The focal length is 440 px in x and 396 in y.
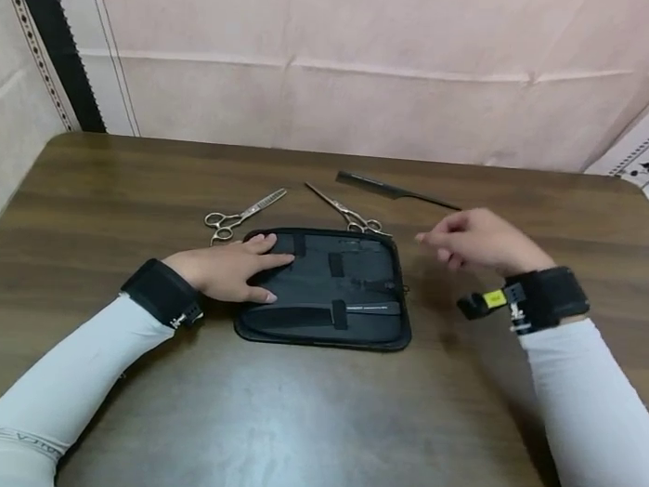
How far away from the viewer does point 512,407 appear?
1.718 ft

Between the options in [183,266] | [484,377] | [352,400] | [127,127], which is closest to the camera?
[183,266]

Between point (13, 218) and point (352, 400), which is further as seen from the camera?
point (13, 218)

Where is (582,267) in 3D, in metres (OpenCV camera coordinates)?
(0.352, 0.039, 0.688)

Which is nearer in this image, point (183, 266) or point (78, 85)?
point (183, 266)

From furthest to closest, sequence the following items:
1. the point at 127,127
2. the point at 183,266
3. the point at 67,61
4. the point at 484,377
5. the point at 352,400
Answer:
the point at 127,127 → the point at 67,61 → the point at 484,377 → the point at 352,400 → the point at 183,266

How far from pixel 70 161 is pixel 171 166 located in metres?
0.168

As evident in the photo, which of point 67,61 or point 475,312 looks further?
point 67,61

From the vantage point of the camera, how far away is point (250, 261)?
1.694 feet

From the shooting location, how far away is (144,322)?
0.411 metres

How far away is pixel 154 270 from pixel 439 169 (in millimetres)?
555

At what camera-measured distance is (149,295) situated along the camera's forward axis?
41.7cm

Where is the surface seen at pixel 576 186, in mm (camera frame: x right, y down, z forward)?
(417, -106, 837)

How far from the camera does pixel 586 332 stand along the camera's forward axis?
459 millimetres

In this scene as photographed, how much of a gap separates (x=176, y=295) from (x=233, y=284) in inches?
2.75

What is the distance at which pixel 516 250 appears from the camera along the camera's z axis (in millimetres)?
487

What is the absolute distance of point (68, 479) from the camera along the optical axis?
1.253 ft

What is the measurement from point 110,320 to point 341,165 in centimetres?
50.0

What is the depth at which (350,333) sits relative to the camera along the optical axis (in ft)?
1.771

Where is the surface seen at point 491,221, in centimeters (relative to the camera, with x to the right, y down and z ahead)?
(17.8, -2.7, 52.2)

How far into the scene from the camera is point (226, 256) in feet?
1.609

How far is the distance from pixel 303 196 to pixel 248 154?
0.497 feet

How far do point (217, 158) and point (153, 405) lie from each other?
0.469 metres
